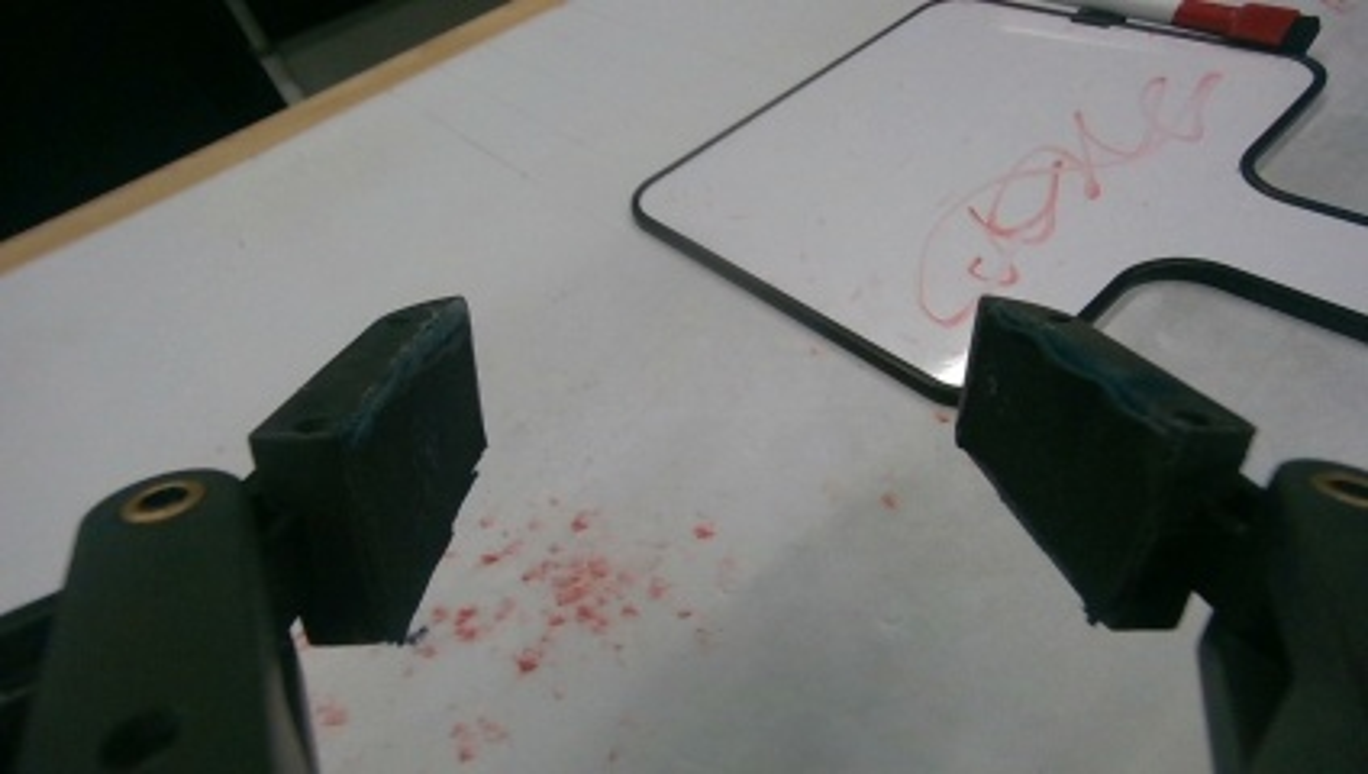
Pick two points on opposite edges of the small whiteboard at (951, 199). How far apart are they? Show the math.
Real size ~ 19.3 cm
Edges: (687, 254), (1278, 131)
Size in pixels = sqrt((1278 - 687)**2 + (254 - 131)**2) = 604 px
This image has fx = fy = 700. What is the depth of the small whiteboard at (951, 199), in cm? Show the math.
Depth = focal length * real size / size in pixels = 700 * 19.3 / 604 = 22.4 cm
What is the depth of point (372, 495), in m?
0.077
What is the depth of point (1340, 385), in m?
0.165
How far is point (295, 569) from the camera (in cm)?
7.5
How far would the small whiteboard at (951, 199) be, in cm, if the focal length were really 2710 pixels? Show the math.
Depth = focal length * real size / size in pixels = 2710 * 19.3 / 604 = 86.6 cm
